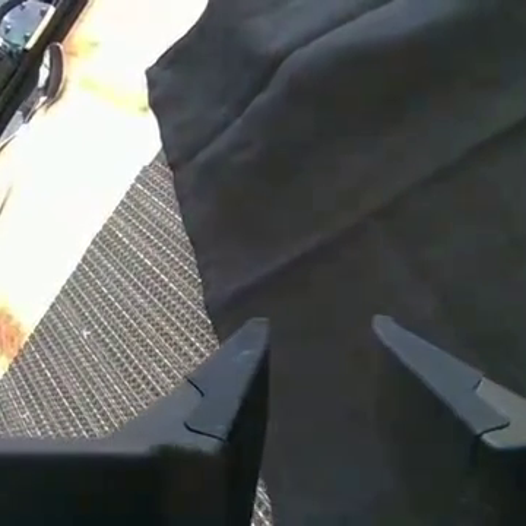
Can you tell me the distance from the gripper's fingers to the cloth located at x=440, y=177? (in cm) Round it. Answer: 16 centimetres
